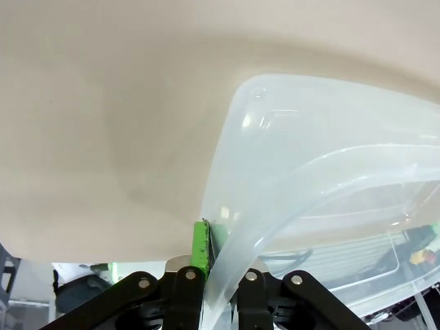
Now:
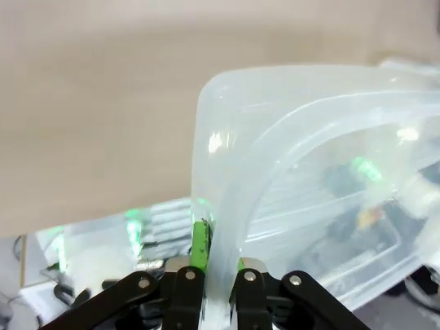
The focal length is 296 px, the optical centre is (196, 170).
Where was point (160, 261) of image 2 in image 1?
hidden
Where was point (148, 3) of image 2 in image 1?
[379, 6]
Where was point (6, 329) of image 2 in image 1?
[16, 268]
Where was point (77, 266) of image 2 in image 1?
hidden
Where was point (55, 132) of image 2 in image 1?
[170, 161]
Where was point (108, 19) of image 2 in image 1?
[319, 8]
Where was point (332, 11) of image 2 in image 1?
out of view
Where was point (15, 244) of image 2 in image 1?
hidden
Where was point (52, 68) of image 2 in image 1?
[197, 63]
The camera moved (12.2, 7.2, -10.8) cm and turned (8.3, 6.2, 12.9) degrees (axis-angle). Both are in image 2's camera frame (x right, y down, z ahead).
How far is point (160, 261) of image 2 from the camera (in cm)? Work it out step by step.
Same point in image 1: hidden, so can't triangulate
Depth ≈ 61.7 cm
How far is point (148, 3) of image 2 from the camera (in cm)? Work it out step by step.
Same point in image 1: (379, 6)
Lens distortion: too large to triangulate
Depth ≈ 26.8 cm
